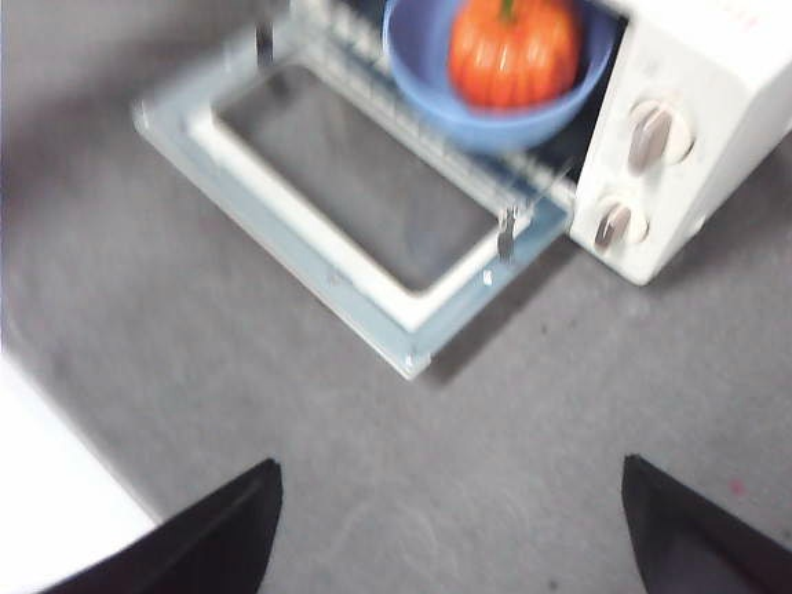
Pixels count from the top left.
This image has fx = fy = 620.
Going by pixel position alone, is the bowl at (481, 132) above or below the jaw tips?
above
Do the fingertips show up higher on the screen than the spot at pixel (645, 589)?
yes
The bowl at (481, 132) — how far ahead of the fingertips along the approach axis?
0.276 m
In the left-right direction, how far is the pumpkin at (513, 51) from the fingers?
right by 0.035 m
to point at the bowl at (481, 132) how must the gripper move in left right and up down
right by 0.017 m, then up by 0.047 m
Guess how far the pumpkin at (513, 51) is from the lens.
0.355 m
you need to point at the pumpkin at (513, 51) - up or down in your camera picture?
up
